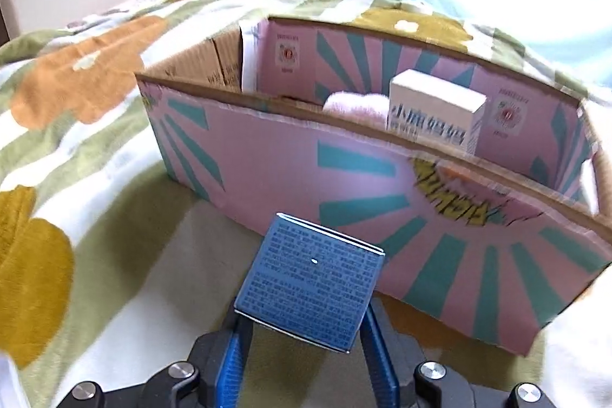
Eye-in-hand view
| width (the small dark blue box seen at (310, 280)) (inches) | 1.4 |
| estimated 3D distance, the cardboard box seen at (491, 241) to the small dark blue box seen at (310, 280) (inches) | 3.6 |
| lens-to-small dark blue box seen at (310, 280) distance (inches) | 3.8 |
